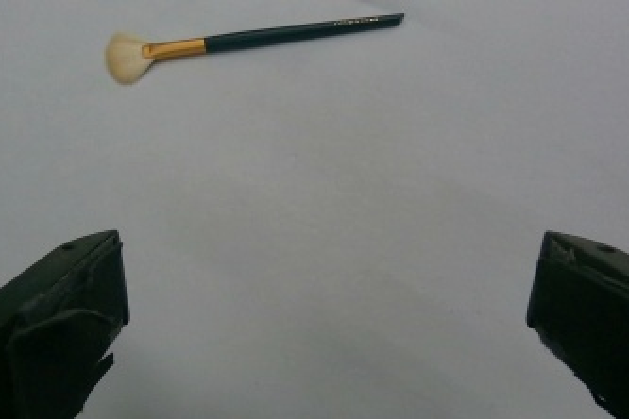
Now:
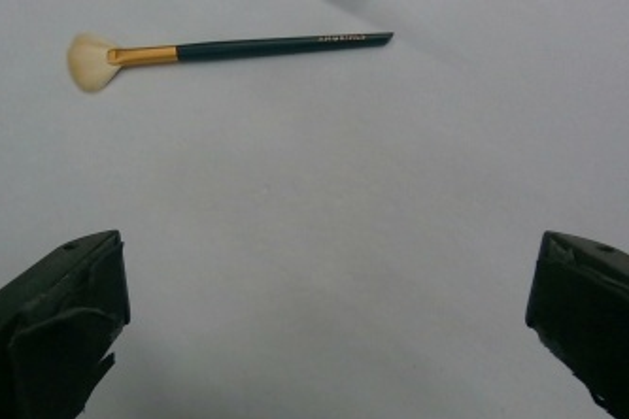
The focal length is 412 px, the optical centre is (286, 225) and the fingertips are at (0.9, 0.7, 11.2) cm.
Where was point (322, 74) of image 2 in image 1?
[339, 54]
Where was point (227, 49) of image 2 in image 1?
[251, 37]
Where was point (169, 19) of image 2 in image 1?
[191, 17]
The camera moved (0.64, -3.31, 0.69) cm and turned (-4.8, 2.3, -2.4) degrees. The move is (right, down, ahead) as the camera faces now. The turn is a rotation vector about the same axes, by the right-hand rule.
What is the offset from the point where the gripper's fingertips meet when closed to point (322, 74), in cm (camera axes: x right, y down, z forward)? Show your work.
Match in image 1: (339, 54)
Lens distortion: small
Without the rotation = (339, 54) rotated by (4.8, -2.3, 2.4) degrees = (332, 15)
Shift in y = 15 - 74 = -59 px
Pixels from centre = 15 - 225 = -210 px
Depth = (focal length * move down - pixels from centre * move ahead) / shift = (412 * (-3.31) - (-210) * 0.69) / (-59) = (-1363.72 - (-144.9)) / (-59) = -1218.82 / (-59) = 20.7 cm
Right of the camera = (x - centre x) * depth / focal length = (322 - 286) * 20.7 / 412 = 1.8 cm
Down from the camera = (y - centre y) * depth / focal length = (74 - 225) * 20.7 / 412 = -7.6 cm
From the fingertips = (right, down, depth) - fingertips = (1.8, -7.6, 20.7) - (0.9, 0.7, 11.2) = (0.9, -8.3, 9.5) cm
Between the fingers? no
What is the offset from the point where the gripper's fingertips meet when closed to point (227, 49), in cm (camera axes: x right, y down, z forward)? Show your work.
Match in image 1: (251, 37)
Lens distortion: small
Without the rotation = (251, 37) rotated by (4.8, -2.3, 2.4) degrees = (241, -9)
Shift in y = -9 - 49 = -58 px
Pixels from centre = -9 - 225 = -234 px
Depth = (focal length * move down - pixels from centre * move ahead) / shift = (412 * (-3.31) - (-234) * 0.69) / (-58) = (-1363.72 - (-161.46)) / (-58) = -1202.26 / (-58) = 20.7 cm
Right of the camera = (x - centre x) * depth / focal length = (227 - 286) * 20.7 / 412 = -3.0 cm
Down from the camera = (y - centre y) * depth / focal length = (49 - 225) * 20.7 / 412 = -8.8 cm
From the fingertips = (right, down, depth) - fingertips = (-3.0, -8.8, 20.7) - (0.9, 0.7, 11.2) = (-3.9, -9.5, 9.5) cm
Between the fingers? no
